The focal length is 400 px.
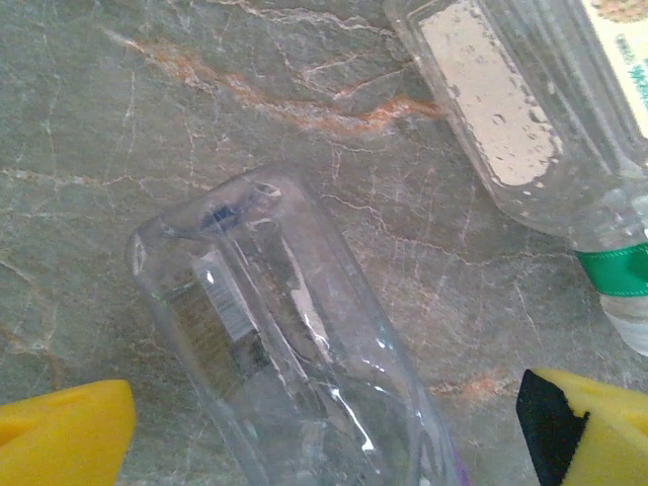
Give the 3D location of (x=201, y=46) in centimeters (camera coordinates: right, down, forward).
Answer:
(-4.0, -6.8, 13.6)

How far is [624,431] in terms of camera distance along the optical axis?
0.202ft

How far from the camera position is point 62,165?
125 millimetres

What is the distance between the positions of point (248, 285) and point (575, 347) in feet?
0.46

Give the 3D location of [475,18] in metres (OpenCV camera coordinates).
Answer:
(0.048, -0.069, 0.122)

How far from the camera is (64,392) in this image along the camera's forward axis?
8.6 centimetres

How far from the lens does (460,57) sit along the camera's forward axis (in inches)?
5.14

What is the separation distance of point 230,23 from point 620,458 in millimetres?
156

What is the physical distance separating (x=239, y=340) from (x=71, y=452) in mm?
64

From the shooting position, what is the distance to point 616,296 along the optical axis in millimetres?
136

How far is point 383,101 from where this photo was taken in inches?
5.94

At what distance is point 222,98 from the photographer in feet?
0.45

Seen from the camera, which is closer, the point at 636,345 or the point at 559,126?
the point at 559,126

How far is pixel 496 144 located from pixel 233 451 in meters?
0.14

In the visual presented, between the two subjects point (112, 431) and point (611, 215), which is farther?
point (611, 215)

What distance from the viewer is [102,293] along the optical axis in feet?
0.42

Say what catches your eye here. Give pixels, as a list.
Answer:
- clear plastic bottle (284,343)

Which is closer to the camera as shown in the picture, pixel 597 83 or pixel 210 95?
pixel 597 83
